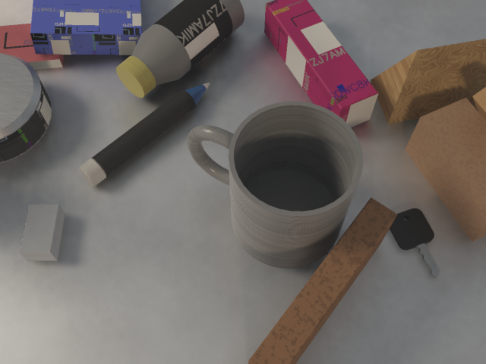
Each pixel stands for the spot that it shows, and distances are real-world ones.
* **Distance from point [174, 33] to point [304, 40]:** 101 millimeters
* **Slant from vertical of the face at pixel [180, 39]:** 55 degrees
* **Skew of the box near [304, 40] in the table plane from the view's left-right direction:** 64 degrees
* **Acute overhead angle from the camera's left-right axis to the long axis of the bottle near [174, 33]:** 49 degrees
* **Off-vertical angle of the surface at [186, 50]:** 31 degrees
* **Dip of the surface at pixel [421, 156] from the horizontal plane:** 90 degrees
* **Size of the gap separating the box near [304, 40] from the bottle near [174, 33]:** 17 millimeters
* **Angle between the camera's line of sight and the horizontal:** 61 degrees
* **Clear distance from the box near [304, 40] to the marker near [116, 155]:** 68 millimeters
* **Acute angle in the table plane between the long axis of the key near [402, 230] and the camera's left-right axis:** 70 degrees
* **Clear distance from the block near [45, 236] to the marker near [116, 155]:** 27 millimeters
